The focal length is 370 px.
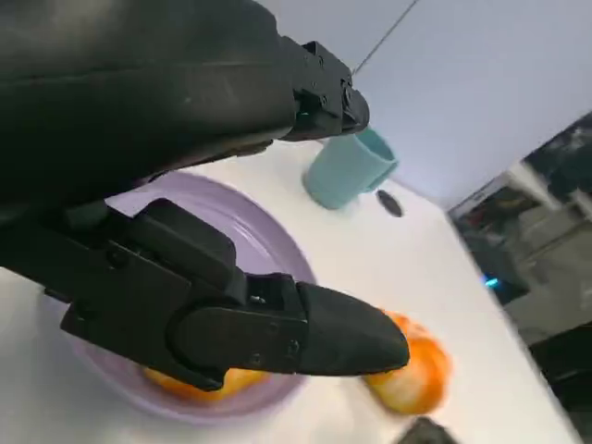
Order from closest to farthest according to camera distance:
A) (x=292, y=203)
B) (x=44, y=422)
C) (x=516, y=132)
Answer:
(x=44, y=422), (x=292, y=203), (x=516, y=132)

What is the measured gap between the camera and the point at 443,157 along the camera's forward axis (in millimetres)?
624

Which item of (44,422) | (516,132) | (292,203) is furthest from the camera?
(516,132)

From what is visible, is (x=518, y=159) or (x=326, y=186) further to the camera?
(x=518, y=159)

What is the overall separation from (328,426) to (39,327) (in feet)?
0.677

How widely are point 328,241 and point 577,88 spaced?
451 millimetres

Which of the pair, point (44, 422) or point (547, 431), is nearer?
point (44, 422)

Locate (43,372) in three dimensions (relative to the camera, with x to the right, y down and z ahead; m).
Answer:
(-0.137, 0.080, 0.191)

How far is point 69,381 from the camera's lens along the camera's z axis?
196mm

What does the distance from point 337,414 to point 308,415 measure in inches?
1.11

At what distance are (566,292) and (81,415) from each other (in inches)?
109.08

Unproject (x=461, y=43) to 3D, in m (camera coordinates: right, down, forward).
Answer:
(0.208, -0.235, 0.468)

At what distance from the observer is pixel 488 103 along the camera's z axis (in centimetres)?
54.3

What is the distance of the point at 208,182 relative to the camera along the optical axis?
1.081ft

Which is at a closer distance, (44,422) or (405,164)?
(44,422)

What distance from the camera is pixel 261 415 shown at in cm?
22.2

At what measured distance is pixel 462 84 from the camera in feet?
1.692

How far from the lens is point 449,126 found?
57.1 centimetres

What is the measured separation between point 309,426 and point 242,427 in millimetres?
54

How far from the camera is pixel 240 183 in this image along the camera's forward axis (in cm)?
40.2

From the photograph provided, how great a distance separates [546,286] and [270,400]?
270.9 centimetres

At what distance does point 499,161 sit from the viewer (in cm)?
64.1

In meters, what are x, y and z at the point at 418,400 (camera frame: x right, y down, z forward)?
(0.096, 0.145, 0.296)
